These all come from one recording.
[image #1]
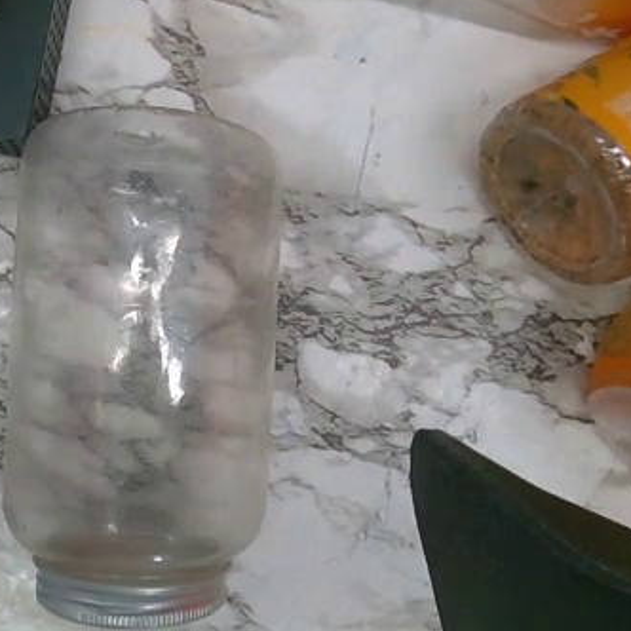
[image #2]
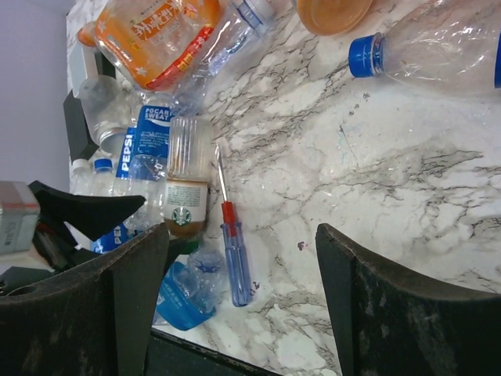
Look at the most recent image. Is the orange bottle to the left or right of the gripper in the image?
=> Left.
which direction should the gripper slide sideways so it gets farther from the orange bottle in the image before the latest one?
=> Left.
